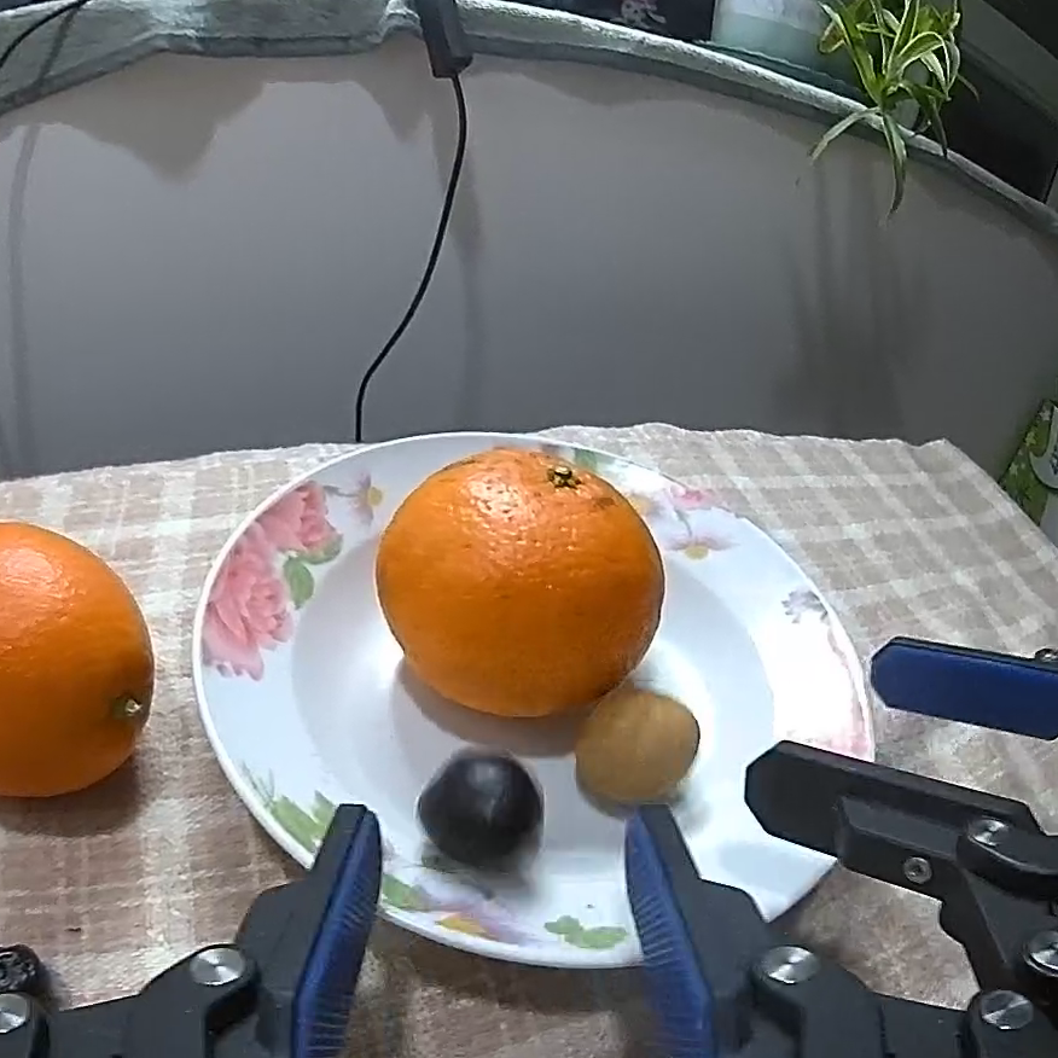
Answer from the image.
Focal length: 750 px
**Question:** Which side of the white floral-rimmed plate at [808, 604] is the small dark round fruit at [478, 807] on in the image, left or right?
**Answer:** left

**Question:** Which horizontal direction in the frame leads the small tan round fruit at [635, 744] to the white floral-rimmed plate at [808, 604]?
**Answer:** right

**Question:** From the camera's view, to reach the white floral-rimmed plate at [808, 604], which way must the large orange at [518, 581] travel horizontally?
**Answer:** right

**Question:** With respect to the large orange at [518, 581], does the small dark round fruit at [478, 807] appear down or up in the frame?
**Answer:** down

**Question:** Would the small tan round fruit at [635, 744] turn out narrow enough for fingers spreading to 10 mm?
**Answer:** no

